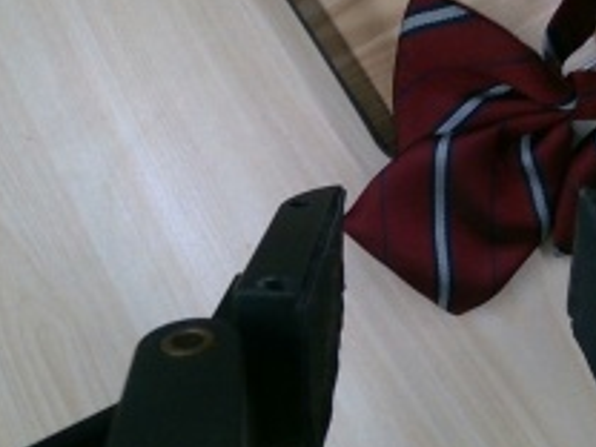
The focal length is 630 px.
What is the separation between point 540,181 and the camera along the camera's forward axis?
0.204 m

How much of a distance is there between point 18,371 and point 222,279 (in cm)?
9.3

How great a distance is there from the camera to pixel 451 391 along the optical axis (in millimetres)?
233

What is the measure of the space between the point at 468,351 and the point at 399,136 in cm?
8.7

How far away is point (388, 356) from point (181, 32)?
0.521ft

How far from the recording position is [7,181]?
286 millimetres

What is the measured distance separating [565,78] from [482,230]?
0.191ft

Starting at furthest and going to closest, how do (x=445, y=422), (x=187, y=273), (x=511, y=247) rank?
(x=187, y=273), (x=445, y=422), (x=511, y=247)

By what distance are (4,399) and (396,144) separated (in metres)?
0.193

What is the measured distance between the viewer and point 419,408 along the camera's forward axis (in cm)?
23.6

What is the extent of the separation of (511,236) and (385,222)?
4.5 cm

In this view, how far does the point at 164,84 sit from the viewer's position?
27.0 centimetres

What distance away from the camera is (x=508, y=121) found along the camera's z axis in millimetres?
194

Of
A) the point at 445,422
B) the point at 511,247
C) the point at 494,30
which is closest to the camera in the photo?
the point at 494,30

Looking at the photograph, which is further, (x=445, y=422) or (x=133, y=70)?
(x=133, y=70)

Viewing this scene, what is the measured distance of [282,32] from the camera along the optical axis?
25.9 centimetres

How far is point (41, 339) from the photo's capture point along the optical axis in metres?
0.277

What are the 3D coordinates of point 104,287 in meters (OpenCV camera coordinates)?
(-0.077, 0.026, 0.271)

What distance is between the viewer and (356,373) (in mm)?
243

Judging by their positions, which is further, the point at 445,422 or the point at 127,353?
the point at 127,353

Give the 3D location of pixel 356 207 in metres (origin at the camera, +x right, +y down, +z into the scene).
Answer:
(0.021, -0.005, 0.214)

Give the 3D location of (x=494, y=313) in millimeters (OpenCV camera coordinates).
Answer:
(75, 35, 231)

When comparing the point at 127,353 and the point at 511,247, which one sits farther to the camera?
the point at 127,353
